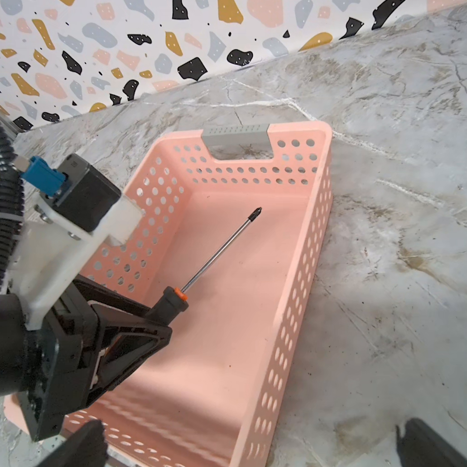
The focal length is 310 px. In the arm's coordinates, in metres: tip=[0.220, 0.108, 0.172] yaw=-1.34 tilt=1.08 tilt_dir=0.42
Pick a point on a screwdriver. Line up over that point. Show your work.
Screwdriver: at (171, 305)
Going straight down, the gripper lands at: (328, 458)
Gap right in the picture: about -0.107 m
Gap up in the picture: about 0.104 m
Picture right, in the arm's axes = (cos(yaw), sin(yaw)) = (cos(-1.34), sin(-1.34)) = (0.229, -0.973)
Picture up, in the arm's axes = (-sin(yaw), cos(yaw)) = (0.973, 0.229)
Move = gap right * picture right + gap up * picture up = -0.107 * (0.229, -0.973) + 0.104 * (0.973, 0.229) = (0.077, 0.128) m
Target = tip + move = (0.220, 0.108) + (0.077, 0.128) = (0.297, 0.236) m
Distance to move = sqrt(0.077^2 + 0.128^2) = 0.149 m
Lined up already (within 0.02 m)? 0.149 >= 0.02, so no
